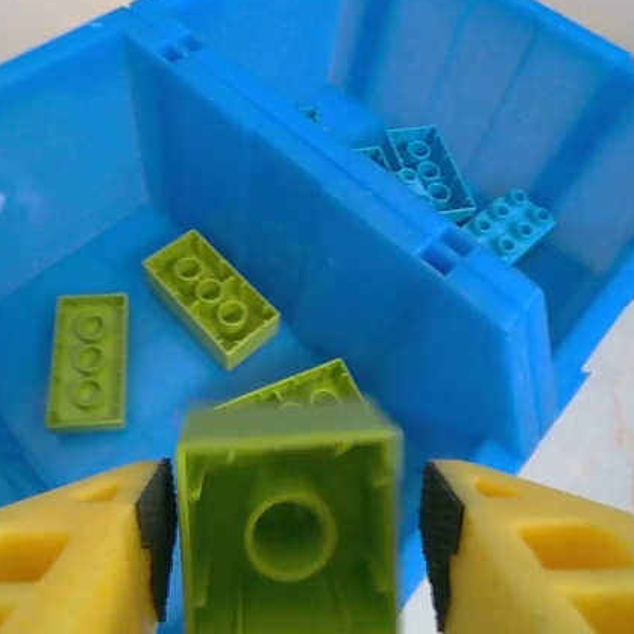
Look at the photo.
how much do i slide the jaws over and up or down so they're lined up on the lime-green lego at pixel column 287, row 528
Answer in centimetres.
0.2 to the left, 0.4 down
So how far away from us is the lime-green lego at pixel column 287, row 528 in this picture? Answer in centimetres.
9.2
